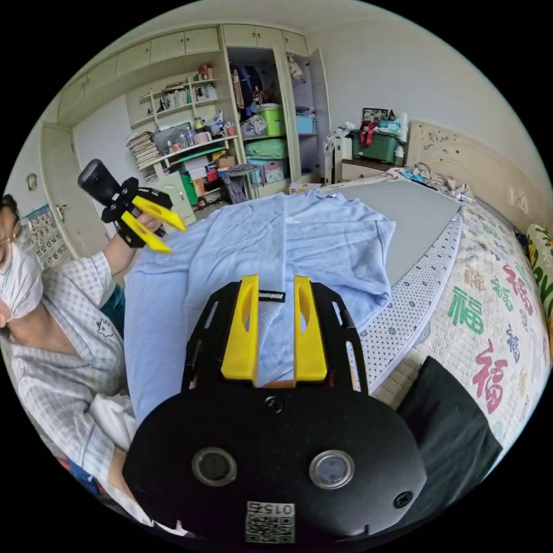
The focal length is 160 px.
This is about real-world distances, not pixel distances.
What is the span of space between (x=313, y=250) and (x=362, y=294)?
0.474ft

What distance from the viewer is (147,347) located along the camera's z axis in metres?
0.218

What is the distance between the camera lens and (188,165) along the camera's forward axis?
6.122 feet

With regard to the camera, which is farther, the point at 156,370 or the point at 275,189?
the point at 275,189

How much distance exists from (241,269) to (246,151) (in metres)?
2.691

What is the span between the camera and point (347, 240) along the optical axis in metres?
0.355

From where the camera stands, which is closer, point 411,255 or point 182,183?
point 411,255

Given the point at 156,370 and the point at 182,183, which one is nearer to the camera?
the point at 156,370

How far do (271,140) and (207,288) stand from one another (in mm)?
2826

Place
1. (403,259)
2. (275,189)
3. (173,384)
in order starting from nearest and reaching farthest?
(173,384), (403,259), (275,189)

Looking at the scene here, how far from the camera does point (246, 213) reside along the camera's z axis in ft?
1.809

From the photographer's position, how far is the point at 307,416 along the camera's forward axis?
4.1cm

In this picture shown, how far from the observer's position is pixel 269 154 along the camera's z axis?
212.9cm

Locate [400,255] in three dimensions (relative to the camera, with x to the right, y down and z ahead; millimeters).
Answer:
(292, -60, 318)

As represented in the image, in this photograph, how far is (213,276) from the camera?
0.291 metres

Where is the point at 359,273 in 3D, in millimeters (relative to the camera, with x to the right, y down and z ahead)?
(150, -12, 273)

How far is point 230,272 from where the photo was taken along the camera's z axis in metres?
0.300

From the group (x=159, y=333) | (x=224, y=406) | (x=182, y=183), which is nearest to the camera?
(x=224, y=406)

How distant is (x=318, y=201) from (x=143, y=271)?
24.13 inches

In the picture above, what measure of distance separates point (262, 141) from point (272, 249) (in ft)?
8.779

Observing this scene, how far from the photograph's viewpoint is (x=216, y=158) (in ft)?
6.875

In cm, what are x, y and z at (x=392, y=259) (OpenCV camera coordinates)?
(26.1, -4.8, 31.1)

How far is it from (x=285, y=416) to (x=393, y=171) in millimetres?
2008
